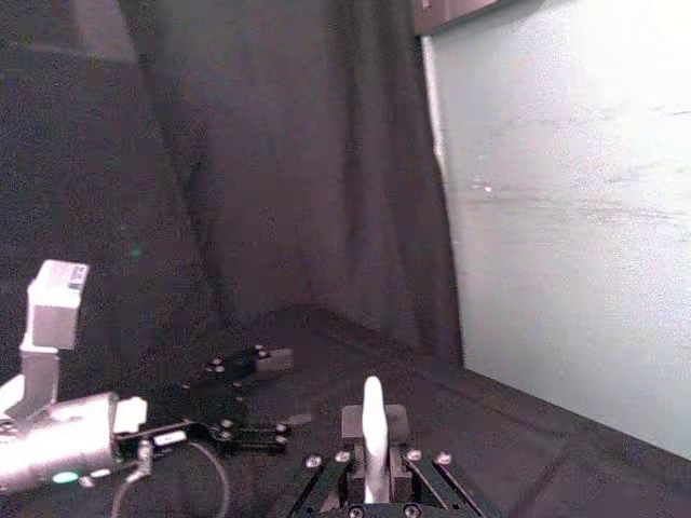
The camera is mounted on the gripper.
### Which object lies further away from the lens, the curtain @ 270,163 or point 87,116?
It's the curtain @ 270,163.

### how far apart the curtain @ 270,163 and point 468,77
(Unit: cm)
I'd say 37.5 centimeters.

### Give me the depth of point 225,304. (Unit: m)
About 0.774 meters.

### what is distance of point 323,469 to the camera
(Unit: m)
Looks like 0.122 meters.

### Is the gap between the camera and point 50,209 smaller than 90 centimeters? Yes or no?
Yes.

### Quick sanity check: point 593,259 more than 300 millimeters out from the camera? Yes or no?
Yes.

